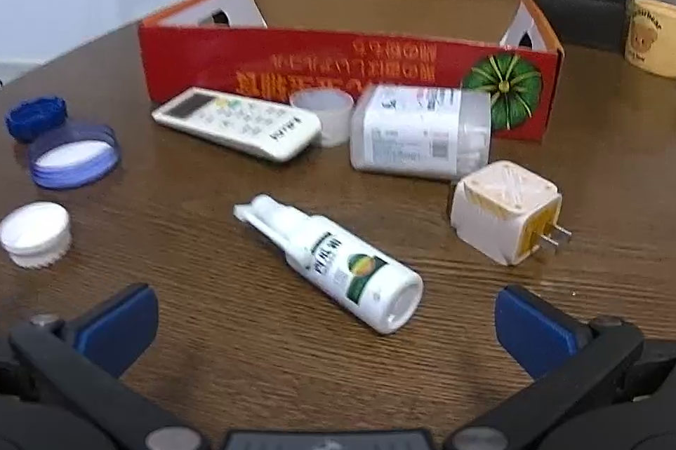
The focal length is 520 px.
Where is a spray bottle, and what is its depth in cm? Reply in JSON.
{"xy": [364, 280], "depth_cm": 20.3}
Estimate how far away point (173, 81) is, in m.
0.41
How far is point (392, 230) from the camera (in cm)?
27.3
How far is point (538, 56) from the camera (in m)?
0.33
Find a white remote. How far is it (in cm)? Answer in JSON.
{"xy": [263, 129], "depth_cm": 33.2}
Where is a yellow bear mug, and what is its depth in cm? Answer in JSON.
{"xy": [669, 40], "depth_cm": 50.2}
